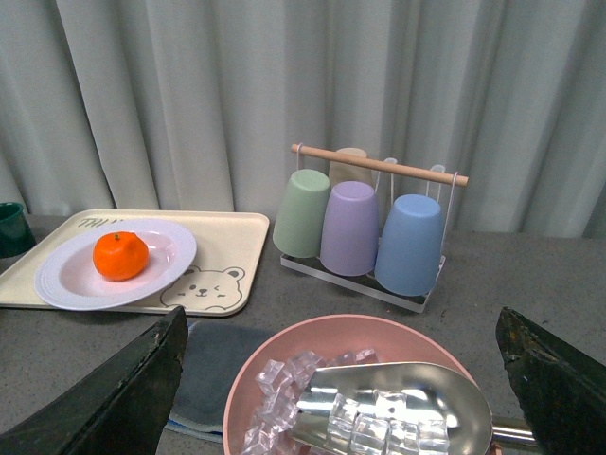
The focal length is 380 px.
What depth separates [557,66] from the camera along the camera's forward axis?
0.547 m

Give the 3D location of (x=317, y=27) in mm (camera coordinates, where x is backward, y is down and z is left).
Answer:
(-553, -301, -21)

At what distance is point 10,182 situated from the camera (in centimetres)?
72.4

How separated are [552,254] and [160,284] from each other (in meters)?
0.624

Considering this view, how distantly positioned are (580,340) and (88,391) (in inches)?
22.13

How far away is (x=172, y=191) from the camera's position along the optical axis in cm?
71.9

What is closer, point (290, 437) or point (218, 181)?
point (290, 437)

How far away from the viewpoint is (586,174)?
2.028 feet

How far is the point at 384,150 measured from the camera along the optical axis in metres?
0.643

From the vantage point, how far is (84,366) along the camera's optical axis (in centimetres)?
43.7

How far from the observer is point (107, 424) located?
6.7cm

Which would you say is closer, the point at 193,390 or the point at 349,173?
the point at 193,390

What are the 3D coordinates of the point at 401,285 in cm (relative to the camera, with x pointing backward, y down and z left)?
(-45.4, 6.5, -11.9)

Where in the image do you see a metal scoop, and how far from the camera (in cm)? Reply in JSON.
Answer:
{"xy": [399, 407], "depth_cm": 29.3}

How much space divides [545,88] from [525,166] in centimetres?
12.6

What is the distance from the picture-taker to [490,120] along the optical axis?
0.637 m

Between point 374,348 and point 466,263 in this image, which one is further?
point 466,263

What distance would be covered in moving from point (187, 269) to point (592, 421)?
0.574 m
